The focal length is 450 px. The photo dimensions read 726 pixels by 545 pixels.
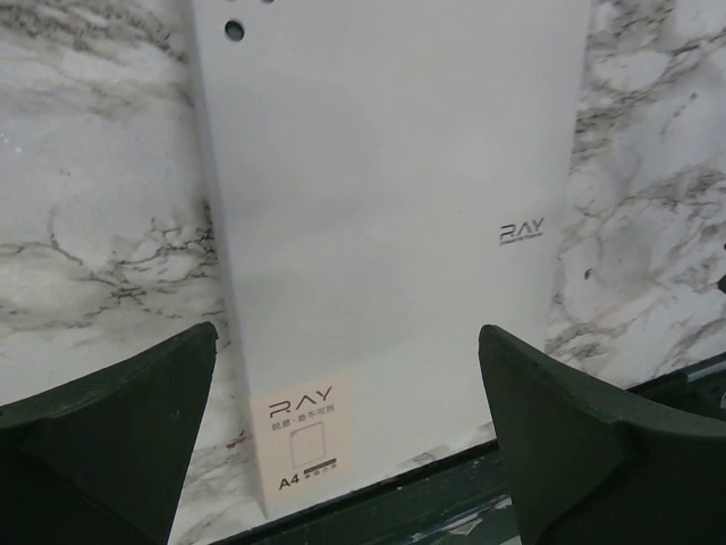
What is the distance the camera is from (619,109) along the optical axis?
0.311 meters

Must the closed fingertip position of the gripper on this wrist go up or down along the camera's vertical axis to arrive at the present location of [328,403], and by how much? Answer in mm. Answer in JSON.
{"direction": "down", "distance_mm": 57}

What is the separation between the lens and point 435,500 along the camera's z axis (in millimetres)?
375

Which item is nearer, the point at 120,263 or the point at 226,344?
the point at 120,263

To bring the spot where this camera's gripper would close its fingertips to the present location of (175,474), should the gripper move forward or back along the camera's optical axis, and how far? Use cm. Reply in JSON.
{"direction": "back", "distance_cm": 3.1}

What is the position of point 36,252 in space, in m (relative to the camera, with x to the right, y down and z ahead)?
(-0.145, -0.011, 0.193)

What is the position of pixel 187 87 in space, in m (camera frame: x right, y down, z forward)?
(-0.080, -0.084, 0.196)

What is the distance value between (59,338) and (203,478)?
0.396 feet

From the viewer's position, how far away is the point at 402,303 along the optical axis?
27.2cm

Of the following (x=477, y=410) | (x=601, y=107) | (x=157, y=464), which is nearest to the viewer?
(x=157, y=464)

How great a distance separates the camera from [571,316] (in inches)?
14.47

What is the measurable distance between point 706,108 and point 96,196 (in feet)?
1.420

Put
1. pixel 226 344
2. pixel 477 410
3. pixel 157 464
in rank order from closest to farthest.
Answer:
1. pixel 157 464
2. pixel 226 344
3. pixel 477 410

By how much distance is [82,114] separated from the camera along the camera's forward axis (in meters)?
0.183

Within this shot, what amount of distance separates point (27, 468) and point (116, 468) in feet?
0.082

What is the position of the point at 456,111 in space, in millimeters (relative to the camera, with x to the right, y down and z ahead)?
(51, -94, 250)

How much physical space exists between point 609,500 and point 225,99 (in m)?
0.190

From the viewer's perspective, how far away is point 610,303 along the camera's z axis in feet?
1.267

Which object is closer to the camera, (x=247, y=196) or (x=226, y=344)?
(x=247, y=196)

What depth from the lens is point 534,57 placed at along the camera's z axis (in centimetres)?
26.0

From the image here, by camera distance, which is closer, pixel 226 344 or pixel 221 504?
pixel 226 344

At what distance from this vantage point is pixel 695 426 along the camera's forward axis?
0.214ft

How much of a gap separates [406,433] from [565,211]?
0.196 meters

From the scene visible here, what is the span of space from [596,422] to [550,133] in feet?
0.838

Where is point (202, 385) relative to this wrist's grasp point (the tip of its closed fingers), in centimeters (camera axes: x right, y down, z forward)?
(-4.4, 1.4, -1.2)

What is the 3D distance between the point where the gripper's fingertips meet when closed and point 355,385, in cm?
13.3

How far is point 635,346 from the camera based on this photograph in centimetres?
42.8
